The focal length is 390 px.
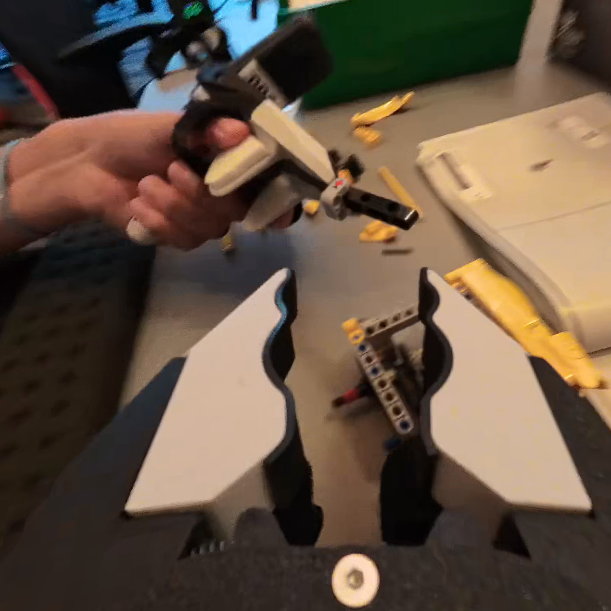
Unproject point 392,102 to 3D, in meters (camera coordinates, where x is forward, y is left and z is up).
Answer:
(0.430, -0.102, 0.227)

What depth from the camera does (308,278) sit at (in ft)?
1.005

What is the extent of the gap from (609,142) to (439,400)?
372 millimetres

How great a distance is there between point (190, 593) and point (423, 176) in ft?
1.178

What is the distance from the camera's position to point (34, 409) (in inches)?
10.46

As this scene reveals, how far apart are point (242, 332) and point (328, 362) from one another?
15.6 centimetres

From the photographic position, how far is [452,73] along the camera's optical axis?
1.458 feet

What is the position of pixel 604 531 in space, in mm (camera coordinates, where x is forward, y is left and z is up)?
(51, -45, -34)

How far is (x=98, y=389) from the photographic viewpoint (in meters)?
0.271

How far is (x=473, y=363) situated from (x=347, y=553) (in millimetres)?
52

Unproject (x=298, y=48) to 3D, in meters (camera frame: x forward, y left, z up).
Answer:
(0.291, 0.001, 0.186)

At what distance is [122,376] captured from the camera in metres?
0.288

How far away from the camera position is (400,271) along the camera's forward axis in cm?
28.6

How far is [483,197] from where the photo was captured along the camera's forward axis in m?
0.304

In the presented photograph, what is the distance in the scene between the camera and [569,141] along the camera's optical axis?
321mm

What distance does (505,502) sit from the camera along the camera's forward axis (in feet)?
0.187
